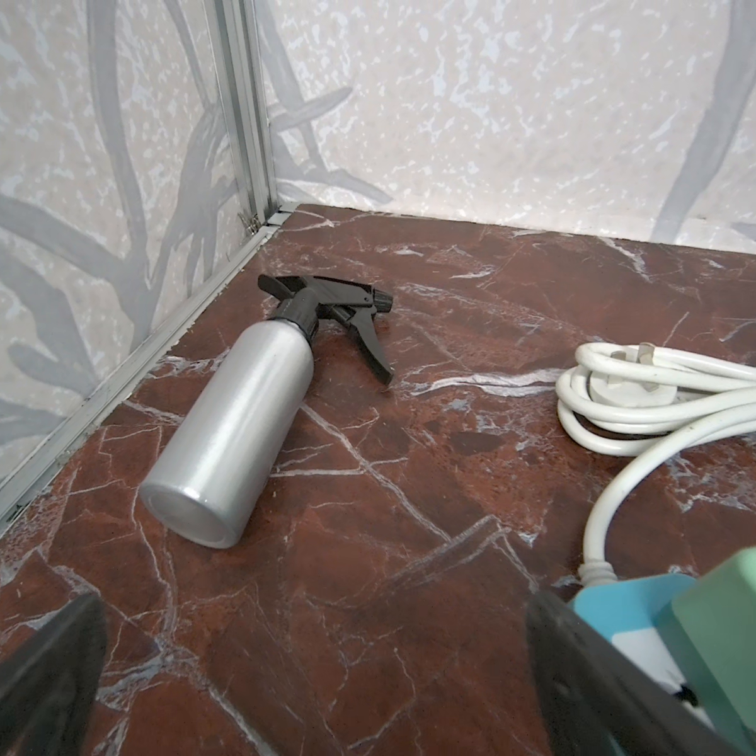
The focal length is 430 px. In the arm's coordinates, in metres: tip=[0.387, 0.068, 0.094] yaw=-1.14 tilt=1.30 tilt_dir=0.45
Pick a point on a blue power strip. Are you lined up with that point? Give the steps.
Blue power strip: at (630, 608)
Where the gripper would land if it went straight down: (331, 719)
Gap right in the picture ≈ 0.100 m
Gap up in the picture ≈ 0.019 m
Picture right, in the arm's axes = (cos(yaw), sin(yaw)) = (cos(-1.14), sin(-1.14)) = (0.418, -0.909)
Picture up, in the arm's axes = (-sin(yaw), cos(yaw)) = (0.909, 0.418)
Move = gap right × picture right + gap up × picture up = 0.100 × (0.418, -0.909) + 0.019 × (0.909, 0.418) = (0.059, -0.083) m
New position = tip + move = (0.387, 0.068) + (0.059, -0.083) = (0.446, -0.015) m
Length of the move = √(0.059² + (-0.083)²) = 0.102 m
Lined up (within 0.02 m)? 0.102 ≥ 0.02, so no
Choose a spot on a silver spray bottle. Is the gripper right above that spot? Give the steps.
Silver spray bottle: at (237, 426)
Where the gripper would land if it went straight down: (331, 719)
Gap right in the picture ≈ -0.038 m
Gap up in the picture ≈ 0.095 m
Picture right, in the arm's axes = (cos(yaw), sin(yaw)) = (cos(-1.14), sin(-1.14)) = (0.418, -0.909)
Picture up, in the arm's axes = (-sin(yaw), cos(yaw)) = (0.909, 0.418)
Move = gap right × picture right + gap up × picture up = -0.038 × (0.418, -0.909) + 0.095 × (0.909, 0.418) = (0.070, 0.074) m
New position = tip + move = (0.387, 0.068) + (0.070, 0.074) = (0.457, 0.142) m
Length of the move = √(0.070² + 0.074²) = 0.102 m
Lined up (within 0.02 m)? 0.102 ≥ 0.02, so no
